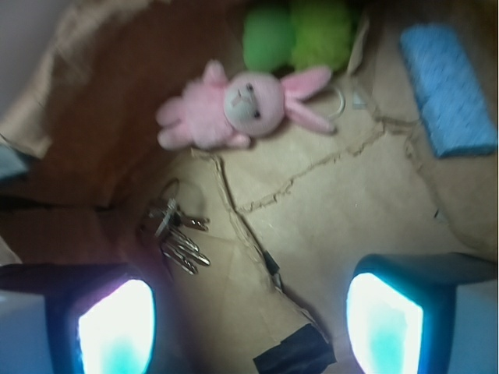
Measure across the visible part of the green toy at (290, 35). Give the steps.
Real size ~ 6.1 cm
Edge pixels: (243, 37), (353, 34)
Size in the image = sqrt((353 - 243)**2 + (37 - 34)**2) = 110 px
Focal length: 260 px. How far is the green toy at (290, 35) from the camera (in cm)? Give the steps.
Depth = focal length * real size / size in the image = 260 * 6.1 / 110 = 14.4 cm
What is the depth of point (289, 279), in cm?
15.8
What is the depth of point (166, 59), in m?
0.15
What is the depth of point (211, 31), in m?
0.15
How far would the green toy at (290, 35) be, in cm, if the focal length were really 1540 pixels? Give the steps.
Depth = focal length * real size / size in the image = 1540 * 6.1 / 110 = 85.4 cm
